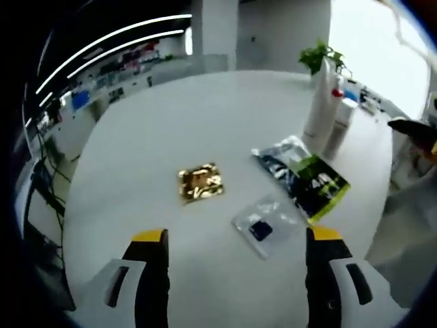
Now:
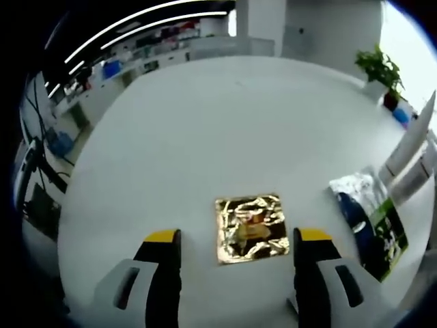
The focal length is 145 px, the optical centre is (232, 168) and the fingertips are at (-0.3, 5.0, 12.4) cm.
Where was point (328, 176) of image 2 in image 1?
[254, 148]
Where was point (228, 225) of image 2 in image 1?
[186, 183]
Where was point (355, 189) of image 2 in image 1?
[275, 152]
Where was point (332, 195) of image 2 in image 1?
[257, 158]
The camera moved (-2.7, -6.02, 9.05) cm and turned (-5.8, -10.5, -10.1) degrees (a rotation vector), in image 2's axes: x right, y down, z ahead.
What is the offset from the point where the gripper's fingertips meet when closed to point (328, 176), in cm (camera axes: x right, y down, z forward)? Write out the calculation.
In image 1: (254, 148)
Lens distortion: too large to triangulate
Estimated depth ~ 15.5 cm
Right of the camera ~ 12.1 cm
Down from the camera ~ 1.1 cm
From the fingertips = (right, down, depth) - fingertips = (12.1, 1.1, 15.5) - (-0.3, 5.0, 12.4) = (12.4, -3.9, 3.1) cm
Between the fingers? no
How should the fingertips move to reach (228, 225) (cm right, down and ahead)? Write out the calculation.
In image 1: (186, 183)
Lens distortion: small
Corrected for the turn = (186, 183) rotated by (5.8, 10.5, 10.1) degrees = (213, 162)
Shift in y = 162 - 225 = -63 px
Pixels from centre = 162 - 168 = -6 px
Depth = (focal length * move down - pixels from centre * move ahead) / shift = (145 * (-6.02) - (-6) * 9.05) / (-63) = (-872.9 - (-54.3)) / (-63) = -818.6 / (-63) = 13.0 cm
Right of the camera ~ -0.4 cm
Down from the camera ~ 5.4 cm
From the fingertips = (right, down, depth) - fingertips = (-0.4, 5.4, 13.0) - (-0.3, 5.0, 12.4) = (-0.1, 0.4, 0.6) cm
Between the fingers? maybe
